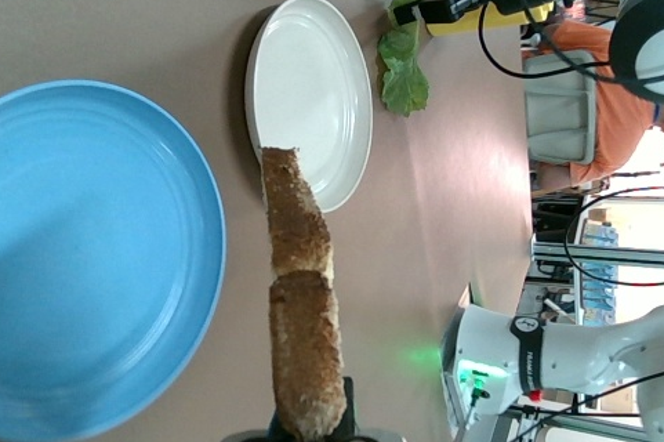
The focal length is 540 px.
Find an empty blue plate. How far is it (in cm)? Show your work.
Position in the image: (46, 254)
Edge pixels: (66, 80), (66, 441)
Span in the image = 441 - 80 = 361 px
True span ≈ 19.8 cm
Distance = focal length · true span / span in the image = 540 · 19.8 / 361 = 29.6 cm
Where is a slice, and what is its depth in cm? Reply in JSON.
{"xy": [303, 323], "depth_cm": 12.3}
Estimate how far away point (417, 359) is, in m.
0.81
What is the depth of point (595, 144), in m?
2.18
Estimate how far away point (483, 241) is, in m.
1.14
